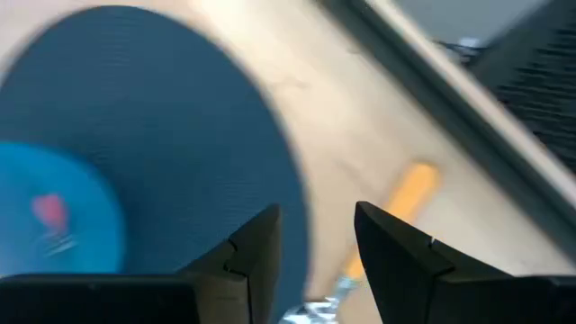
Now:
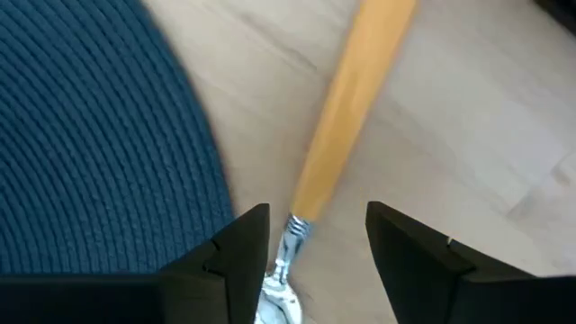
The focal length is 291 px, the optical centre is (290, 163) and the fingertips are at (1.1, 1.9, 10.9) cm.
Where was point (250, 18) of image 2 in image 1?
[346, 166]
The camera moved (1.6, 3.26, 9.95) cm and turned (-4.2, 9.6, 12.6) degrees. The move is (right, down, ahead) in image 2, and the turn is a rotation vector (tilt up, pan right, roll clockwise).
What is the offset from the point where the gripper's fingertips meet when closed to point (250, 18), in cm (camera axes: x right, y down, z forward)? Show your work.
In image 1: (346, 166)
Lens distortion: small
Without the rotation = (346, 166) rotated by (4.2, -9.6, -12.6) degrees = (294, 138)
Parallax in y = 138 - 18 = 120 px
Pixels from centre = 138 - 163 = -25 px
Depth = (focal length * move down - pixels from centre * move ahead) / parallax = (291 * 3.26 - (-25) * 9.95) / 120 = (948.66 - (-248.75)) / 120 = 1197.41 / 120 = 10.0 cm
Right of the camera = (x - centre x) * depth / focal length = (250 - 290) * 10.0 / 291 = -1.4 cm
Down from the camera = (y - centre y) * depth / focal length = (18 - 163) * 10.0 / 291 = -5.0 cm
Offset = (right, down, depth) - fingertips = (-1.4, -5.0, 10.0) - (1.1, 1.9, 10.9) = (-2.5, -6.9, -0.9) cm
Between the fingers? no
